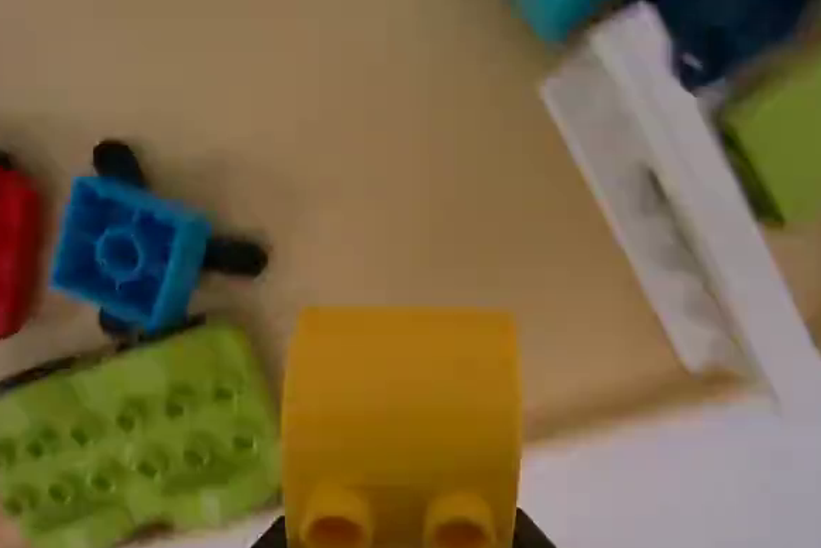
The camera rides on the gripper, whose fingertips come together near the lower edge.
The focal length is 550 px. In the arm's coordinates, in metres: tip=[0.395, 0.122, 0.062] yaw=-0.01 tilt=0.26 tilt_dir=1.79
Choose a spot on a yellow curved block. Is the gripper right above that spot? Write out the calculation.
Yellow curved block: pixel (404, 401)
Going straight down, the gripper lands at: (401, 540)
Error right in the image ≈ 0.002 m
Error up in the image ≈ 0.031 m
Image right, in the arm's axes = (cos(yaw), sin(yaw)) = (cos(-0.01), sin(-0.01)) = (1.000, -0.010)
Image up, in the arm's axes = (-sin(yaw), cos(yaw)) = (0.010, 1.000)
Move = error right * image right + error up * image up = 0.002 * (1.000, -0.010) + 0.031 * (0.010, 1.000) = (0.002, 0.031) m
Target = tip + move = (0.395, 0.122) + (0.002, 0.031) = (0.397, 0.153) m
Length of the move = sqrt(0.002^2 + 0.031^2) = 0.031 m
Lined up (within 0.02 m)? 0.031 >= 0.02, so no
